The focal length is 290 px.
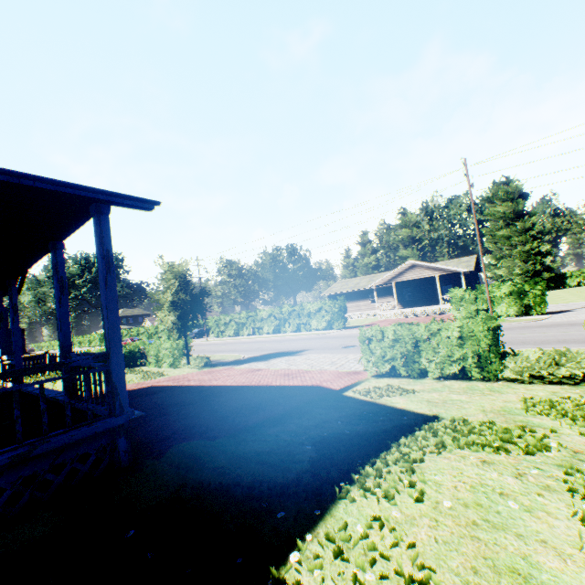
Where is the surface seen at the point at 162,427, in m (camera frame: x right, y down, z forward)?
(-2.87, 2.97, 6.44)

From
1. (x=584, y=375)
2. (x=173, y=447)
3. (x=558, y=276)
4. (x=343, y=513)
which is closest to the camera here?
(x=343, y=513)

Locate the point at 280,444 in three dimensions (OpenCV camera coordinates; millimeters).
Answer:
(-214, 2638, 5070)

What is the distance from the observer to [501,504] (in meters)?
2.77

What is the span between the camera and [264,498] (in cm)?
324

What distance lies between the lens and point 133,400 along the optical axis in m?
9.59

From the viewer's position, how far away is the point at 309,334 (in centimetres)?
2988

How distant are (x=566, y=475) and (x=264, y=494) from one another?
325cm

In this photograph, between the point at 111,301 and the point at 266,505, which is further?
the point at 111,301

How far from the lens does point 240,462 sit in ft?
13.7

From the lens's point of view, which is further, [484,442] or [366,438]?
[366,438]

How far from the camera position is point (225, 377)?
13039 mm

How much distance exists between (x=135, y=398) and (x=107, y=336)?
6.58 meters

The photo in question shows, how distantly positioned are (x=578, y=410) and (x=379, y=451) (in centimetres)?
415

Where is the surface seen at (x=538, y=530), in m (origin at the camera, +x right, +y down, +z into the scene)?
(2.04, 1.97, 2.42)

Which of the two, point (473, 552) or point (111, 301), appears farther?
point (111, 301)

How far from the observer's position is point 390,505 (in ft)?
9.32

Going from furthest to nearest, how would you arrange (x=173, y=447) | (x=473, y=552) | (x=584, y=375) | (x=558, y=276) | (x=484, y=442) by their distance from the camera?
1. (x=558, y=276)
2. (x=584, y=375)
3. (x=173, y=447)
4. (x=484, y=442)
5. (x=473, y=552)

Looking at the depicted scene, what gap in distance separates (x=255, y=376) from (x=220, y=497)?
31.4 feet

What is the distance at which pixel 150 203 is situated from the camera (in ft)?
16.1

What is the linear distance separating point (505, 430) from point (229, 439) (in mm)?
4635

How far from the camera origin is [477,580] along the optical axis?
6.81 ft

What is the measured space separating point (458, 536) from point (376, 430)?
2950 mm
